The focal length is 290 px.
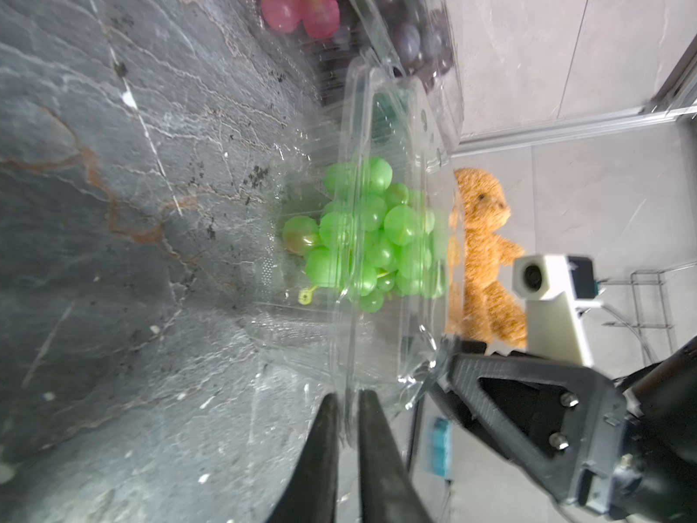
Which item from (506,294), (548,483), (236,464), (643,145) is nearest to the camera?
(236,464)

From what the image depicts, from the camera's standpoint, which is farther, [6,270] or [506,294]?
[506,294]

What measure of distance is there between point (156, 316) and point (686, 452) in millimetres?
269

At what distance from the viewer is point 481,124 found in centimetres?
67.1

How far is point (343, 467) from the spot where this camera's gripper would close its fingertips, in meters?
0.14

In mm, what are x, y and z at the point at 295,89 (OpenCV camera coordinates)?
(-30, -89, 158)

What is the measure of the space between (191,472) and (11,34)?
129 mm

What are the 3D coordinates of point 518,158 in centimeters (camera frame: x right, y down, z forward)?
(40.2, -22.9, 68.4)

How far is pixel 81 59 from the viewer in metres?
0.08

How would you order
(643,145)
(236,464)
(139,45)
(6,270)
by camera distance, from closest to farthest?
(6,270)
(139,45)
(236,464)
(643,145)

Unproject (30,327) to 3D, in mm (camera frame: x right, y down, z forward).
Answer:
(-76, 15, 70)

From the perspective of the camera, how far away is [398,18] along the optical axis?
150 millimetres

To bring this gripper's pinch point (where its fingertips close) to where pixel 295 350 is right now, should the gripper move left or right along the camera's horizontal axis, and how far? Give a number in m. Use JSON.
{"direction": "left", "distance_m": 0.028}

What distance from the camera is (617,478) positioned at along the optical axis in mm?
168

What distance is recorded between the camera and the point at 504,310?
1.641ft

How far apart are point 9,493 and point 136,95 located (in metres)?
0.10

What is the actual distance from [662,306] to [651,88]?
380 mm

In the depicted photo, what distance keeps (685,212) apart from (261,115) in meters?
0.78

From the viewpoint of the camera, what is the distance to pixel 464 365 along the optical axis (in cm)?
16.8

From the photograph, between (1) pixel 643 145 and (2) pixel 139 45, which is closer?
(2) pixel 139 45

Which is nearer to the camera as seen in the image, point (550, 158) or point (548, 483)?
point (548, 483)

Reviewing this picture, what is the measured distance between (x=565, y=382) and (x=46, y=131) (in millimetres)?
229

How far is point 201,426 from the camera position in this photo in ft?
0.36

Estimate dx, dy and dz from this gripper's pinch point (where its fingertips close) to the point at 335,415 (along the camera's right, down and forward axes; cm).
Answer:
(-0.4, -0.6, -1.2)

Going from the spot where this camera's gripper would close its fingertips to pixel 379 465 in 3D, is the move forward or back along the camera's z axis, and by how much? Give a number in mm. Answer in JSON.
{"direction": "back", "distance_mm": 31}

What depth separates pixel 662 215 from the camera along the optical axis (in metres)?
0.55

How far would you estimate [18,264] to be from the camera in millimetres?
68
